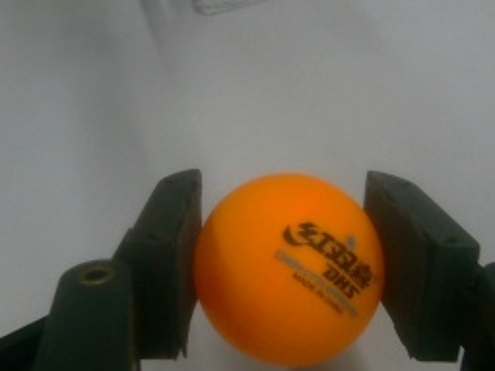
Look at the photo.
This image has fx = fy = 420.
how wide is the orange ball, more than 2 cm? Yes or no?
Answer: Yes
